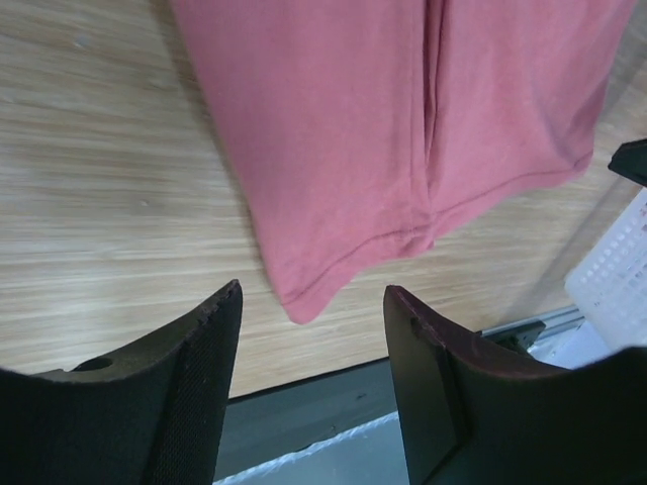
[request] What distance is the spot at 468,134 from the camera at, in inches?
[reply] 9.1 in
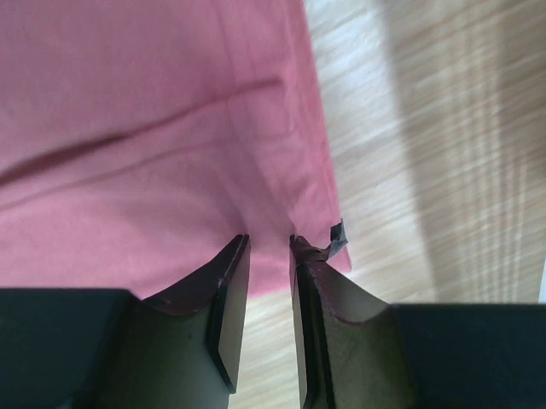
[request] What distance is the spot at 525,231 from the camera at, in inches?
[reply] 7.5 in
